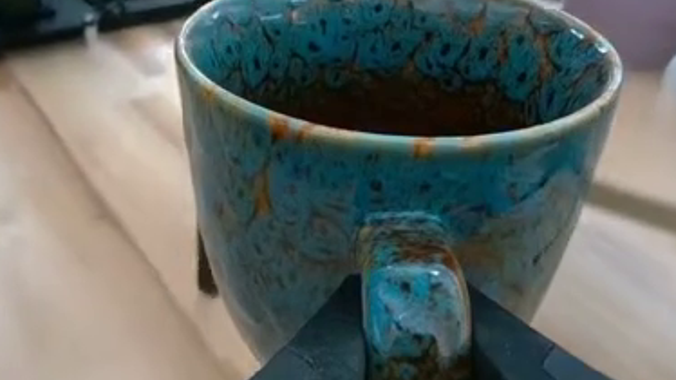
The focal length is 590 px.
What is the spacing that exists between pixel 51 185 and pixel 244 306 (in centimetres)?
32.2

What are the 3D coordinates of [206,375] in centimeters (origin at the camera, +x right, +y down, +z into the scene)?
(-6.7, 9.6, 30.2)

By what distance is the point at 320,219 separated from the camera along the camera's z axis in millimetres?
110

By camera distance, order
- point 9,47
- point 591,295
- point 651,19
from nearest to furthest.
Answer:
point 651,19, point 591,295, point 9,47

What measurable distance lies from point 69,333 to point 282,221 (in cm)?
24.8

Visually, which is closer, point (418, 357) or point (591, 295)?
point (418, 357)

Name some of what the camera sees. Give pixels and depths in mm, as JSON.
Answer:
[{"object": "dark mug", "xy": [396, 156], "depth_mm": 99}]

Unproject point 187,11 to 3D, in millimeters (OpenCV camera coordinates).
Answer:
(-165, -195, 644)

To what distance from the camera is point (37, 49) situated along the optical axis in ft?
1.81

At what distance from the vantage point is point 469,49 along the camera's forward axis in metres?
0.17

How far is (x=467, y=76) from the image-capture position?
174 millimetres

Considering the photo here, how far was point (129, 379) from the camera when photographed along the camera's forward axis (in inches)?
11.62

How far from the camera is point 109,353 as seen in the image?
0.31 m

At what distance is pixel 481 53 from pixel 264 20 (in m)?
0.06

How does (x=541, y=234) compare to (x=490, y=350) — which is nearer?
(x=490, y=350)

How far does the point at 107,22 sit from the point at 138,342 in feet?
1.30

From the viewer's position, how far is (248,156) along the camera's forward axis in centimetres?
11.2

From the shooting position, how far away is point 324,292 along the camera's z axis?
0.390 ft
